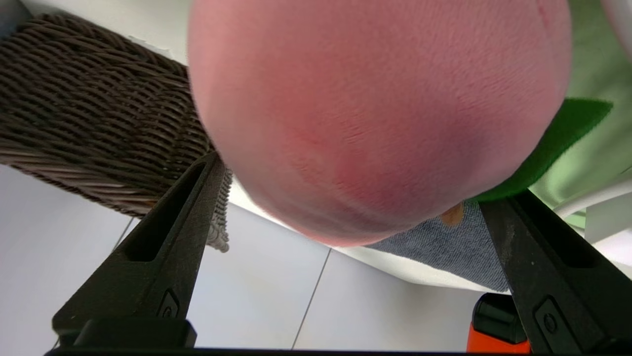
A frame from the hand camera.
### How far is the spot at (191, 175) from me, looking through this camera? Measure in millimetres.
102 mm.

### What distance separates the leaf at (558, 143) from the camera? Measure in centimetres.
9.0 cm.

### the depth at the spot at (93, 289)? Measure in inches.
2.6 in.

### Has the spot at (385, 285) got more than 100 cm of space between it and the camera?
No.

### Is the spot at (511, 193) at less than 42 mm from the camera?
No.

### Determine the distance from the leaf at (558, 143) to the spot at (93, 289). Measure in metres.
0.121 m.

